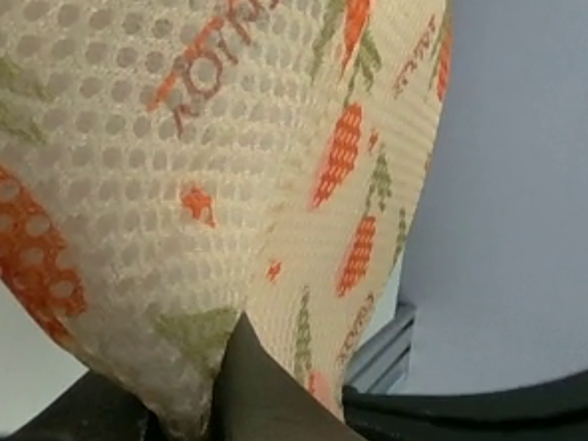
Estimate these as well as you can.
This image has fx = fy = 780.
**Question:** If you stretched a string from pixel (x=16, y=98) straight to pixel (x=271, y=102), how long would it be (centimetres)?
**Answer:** Approx. 3.7 cm

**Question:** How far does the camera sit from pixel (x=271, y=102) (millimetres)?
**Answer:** Approx. 102 mm

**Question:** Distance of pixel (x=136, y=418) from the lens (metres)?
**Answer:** Approx. 0.085 m

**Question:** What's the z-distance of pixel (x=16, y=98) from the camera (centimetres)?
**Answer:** Approx. 7.4 cm

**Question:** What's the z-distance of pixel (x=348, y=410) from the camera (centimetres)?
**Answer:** Approx. 24.9 cm

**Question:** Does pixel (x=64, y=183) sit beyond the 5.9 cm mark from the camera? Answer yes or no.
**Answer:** Yes

